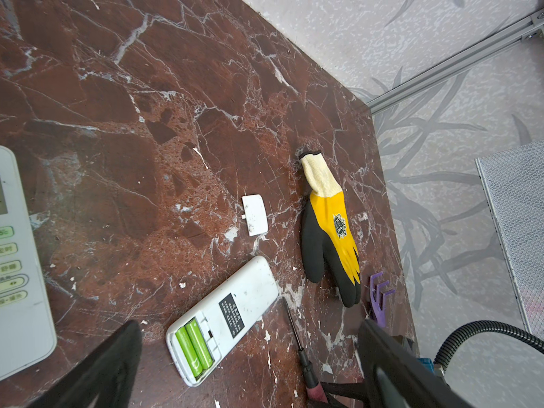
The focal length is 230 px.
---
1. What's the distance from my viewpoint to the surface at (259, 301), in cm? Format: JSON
{"value_cm": 25.7}
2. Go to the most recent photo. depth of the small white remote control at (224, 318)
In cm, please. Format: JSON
{"value_cm": 22.2}
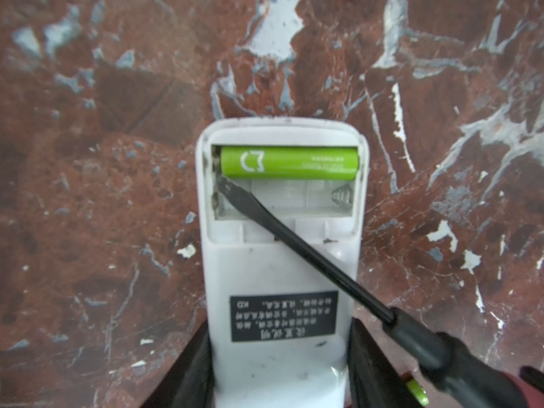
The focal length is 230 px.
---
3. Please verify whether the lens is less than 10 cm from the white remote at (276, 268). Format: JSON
{"value": true}
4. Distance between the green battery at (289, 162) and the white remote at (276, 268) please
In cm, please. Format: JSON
{"value_cm": 3.2}
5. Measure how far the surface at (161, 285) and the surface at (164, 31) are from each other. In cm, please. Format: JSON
{"value_cm": 8.2}
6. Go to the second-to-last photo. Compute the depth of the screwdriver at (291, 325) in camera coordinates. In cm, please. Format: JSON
{"value_cm": 31.1}
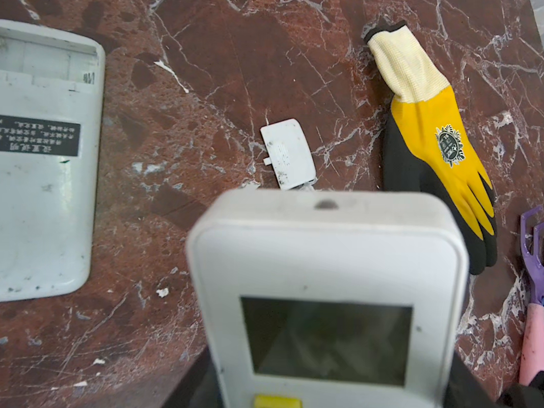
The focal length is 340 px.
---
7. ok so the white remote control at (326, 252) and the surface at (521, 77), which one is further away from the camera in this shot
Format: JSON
{"value": "surface at (521, 77)"}
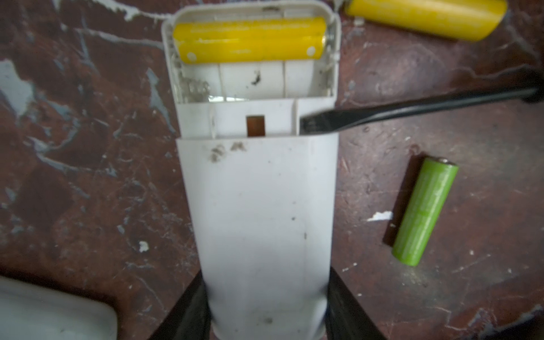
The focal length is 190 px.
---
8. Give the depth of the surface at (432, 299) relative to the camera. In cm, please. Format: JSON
{"value_cm": 10.0}
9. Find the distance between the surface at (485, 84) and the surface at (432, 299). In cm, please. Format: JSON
{"value_cm": 9.8}
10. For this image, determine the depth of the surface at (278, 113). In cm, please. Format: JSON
{"value_cm": 6.1}
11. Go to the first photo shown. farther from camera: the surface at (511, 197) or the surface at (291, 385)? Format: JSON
{"value": "surface at (511, 197)"}
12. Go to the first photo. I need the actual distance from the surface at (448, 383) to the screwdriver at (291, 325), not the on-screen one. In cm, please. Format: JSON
{"value_cm": 57.8}
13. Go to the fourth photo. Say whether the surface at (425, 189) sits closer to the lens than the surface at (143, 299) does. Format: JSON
{"value": true}
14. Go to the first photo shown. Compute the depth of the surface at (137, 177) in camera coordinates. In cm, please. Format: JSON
{"value_cm": 20.4}
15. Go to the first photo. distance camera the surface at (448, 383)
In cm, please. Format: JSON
{"value_cm": 61.9}
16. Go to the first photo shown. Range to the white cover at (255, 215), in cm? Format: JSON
{"value_cm": 29.6}
